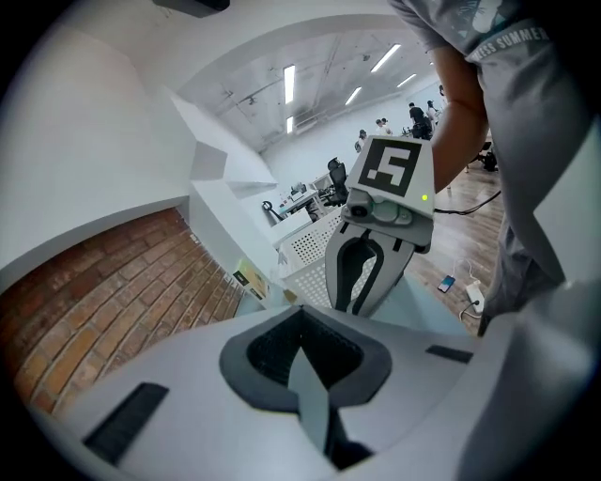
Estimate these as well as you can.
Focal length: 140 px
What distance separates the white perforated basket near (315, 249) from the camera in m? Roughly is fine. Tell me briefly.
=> About 0.6 m.
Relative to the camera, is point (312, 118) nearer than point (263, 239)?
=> no
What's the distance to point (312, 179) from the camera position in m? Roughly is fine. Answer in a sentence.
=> That's 4.3 m.
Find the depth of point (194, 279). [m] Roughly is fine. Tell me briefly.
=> About 0.6 m from the camera.
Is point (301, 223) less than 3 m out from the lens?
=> yes
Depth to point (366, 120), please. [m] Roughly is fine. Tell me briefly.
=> Depth: 3.6 m.
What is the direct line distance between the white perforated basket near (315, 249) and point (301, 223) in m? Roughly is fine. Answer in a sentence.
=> I get 0.8 m.
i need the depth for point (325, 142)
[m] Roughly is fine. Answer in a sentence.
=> It's about 3.9 m away.
